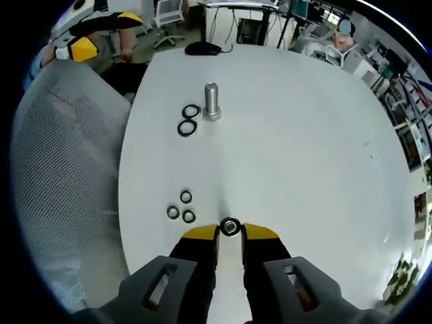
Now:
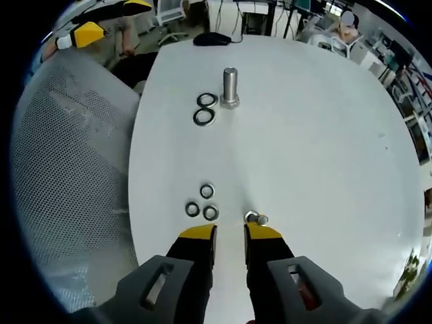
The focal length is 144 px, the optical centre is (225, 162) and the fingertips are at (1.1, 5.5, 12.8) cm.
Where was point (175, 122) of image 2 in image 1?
[162, 131]
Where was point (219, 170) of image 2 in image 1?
[199, 177]
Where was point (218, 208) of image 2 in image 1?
[196, 212]
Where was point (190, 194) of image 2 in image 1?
[171, 199]
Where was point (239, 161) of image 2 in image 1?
[217, 170]
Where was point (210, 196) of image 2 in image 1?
[189, 201]
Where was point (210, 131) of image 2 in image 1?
[193, 142]
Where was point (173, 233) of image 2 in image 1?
[158, 233]
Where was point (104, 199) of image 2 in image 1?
[96, 200]
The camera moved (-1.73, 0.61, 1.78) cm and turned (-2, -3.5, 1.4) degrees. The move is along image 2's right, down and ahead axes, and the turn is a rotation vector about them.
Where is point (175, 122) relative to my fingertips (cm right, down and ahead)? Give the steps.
Same point in image 1: (162, 131)
Lens distortion: small
Corrected for the turn = (162, 131) rotated by (2, 3.5, -1.4) degrees = (171, 128)
Parallax in y = 128 - 122 = 6 px, too small to triangulate
Estimated depth ~ 21.3 cm
Right of the camera ~ -7.9 cm
Down from the camera ~ -6.3 cm
Offset = (right, down, depth) - fingertips = (-7.9, -6.3, 21.3) - (1.1, 5.5, 12.8) = (-9.0, -11.8, 8.5) cm
Would closing now pinch that exact spot? no
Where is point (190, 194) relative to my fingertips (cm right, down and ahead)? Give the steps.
Same point in image 1: (171, 199)
Lens distortion: small
Corrected for the turn = (171, 199) rotated by (2, 3.5, -1.4) degrees = (182, 194)
Parallax in x = 182 - 190 = -8 px, too small to triangulate
Estimated depth ~ 17.4 cm
Right of the camera ~ -4.4 cm
Down from the camera ~ 4.1 cm
Offset = (right, down, depth) - fingertips = (-4.4, 4.1, 17.4) - (1.1, 5.5, 12.8) = (-5.5, -1.4, 4.6) cm
Would closing now pinch that exact spot? no
